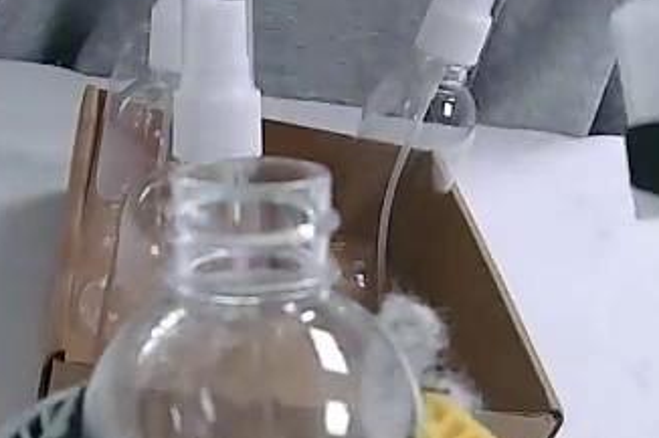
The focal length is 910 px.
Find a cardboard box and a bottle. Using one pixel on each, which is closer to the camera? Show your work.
Cardboard box: at (439, 255), depth: about 39.2 cm
Bottle: at (251, 406), depth: about 10.8 cm
Compare the depths: 10.8 < 39.2
Closer to the camera: bottle
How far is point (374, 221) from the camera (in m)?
0.436
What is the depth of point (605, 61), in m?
0.583
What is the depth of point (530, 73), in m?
0.607
